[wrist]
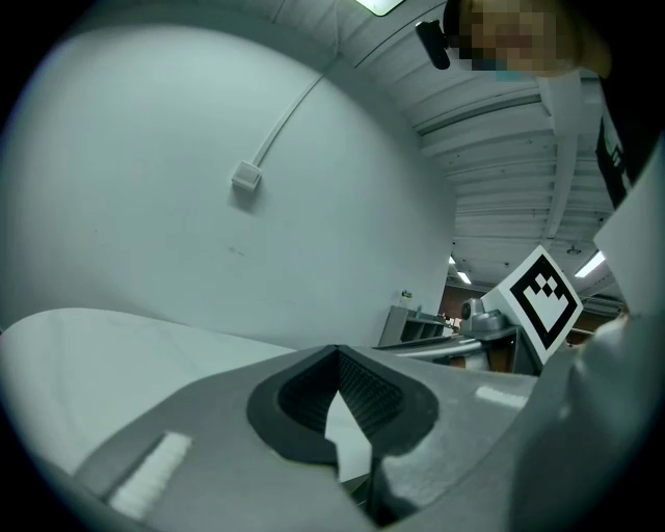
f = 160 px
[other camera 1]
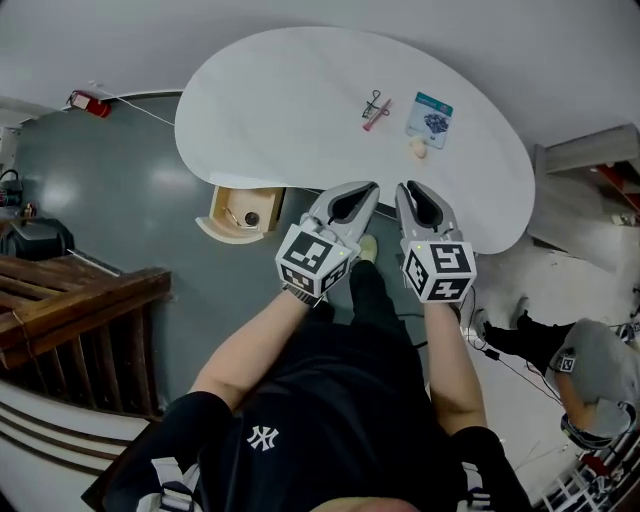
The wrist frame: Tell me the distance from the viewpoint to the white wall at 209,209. 0.430 metres
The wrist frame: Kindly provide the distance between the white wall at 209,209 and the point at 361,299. 0.792 metres
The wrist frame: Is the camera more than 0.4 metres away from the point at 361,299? Yes
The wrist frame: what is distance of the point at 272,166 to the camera 0.523 metres
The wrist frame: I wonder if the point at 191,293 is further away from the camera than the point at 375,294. No
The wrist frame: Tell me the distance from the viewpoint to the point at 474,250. 2.696 metres
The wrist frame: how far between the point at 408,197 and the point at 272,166 0.905 metres
